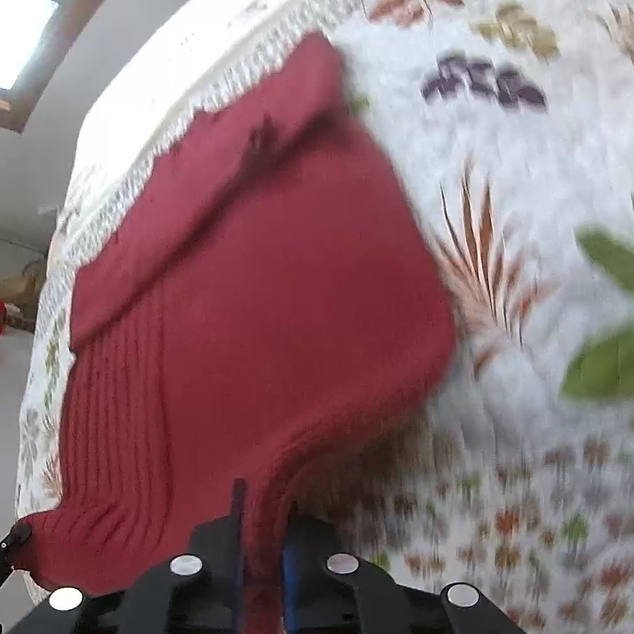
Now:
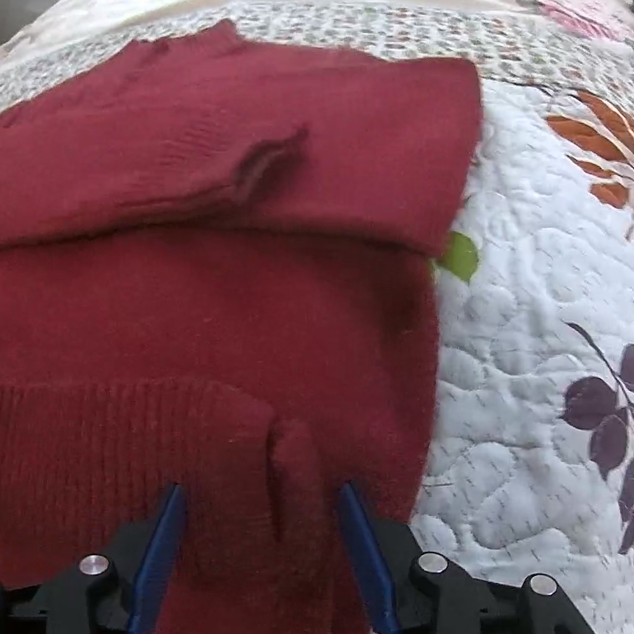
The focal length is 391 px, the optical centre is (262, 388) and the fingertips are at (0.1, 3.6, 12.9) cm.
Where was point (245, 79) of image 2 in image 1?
[231, 124]
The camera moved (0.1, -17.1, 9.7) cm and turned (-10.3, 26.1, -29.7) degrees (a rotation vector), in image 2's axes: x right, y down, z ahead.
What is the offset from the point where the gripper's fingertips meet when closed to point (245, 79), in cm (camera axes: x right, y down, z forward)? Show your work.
In image 1: (231, 124)
Lens distortion: large, but it mostly cancels out here
With the camera's turn undone = (231, 124) rotated by (10.3, -26.1, 29.7) degrees = (220, -40)
Shift in y = -40 - 79 = -119 px
Pixels from centre = -40 - 388 = -428 px
Depth = (focal length * move down - pixels from centre * move ahead) / shift = (391 * (-17.1) - (-428) * 9.7) / (-119) = (-6686.1 - (-4151.6)) / (-119) = -2534.5 / (-119) = 21.3 cm
Right of the camera ~ -1.2 cm
Down from the camera ~ -21.9 cm
Offset = (right, down, depth) - fingertips = (-1.2, -21.9, 21.3) - (0.1, 3.6, 12.9) = (-1.3, -25.5, 8.4) cm
Between the fingers? no
